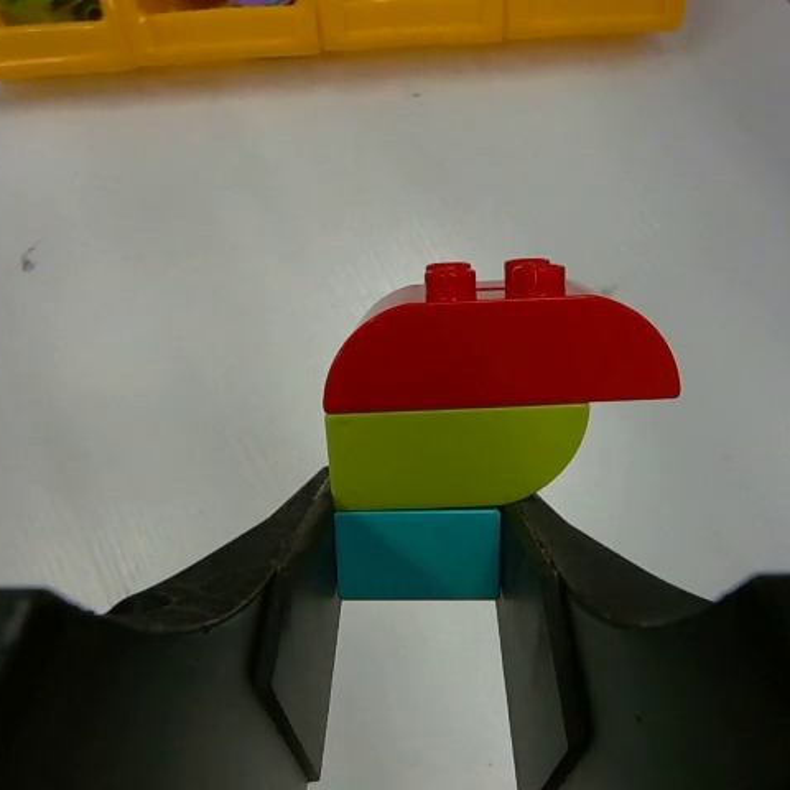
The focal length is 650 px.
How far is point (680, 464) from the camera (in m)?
0.359
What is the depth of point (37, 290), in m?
0.392
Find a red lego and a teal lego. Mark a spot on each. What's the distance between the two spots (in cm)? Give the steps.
Red lego: at (453, 341), depth ~ 11.3 cm
Teal lego: at (395, 555), depth ~ 12.3 cm
Difference across the image ~ 4.1 cm
Depth difference = 12.3 - 11.3 = 1.0 cm
Distance = sqrt(difference across the image**2 + depth difference**2) = sqrt(4.1**2 + 1.0**2) = 4.2 cm
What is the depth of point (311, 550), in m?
0.106
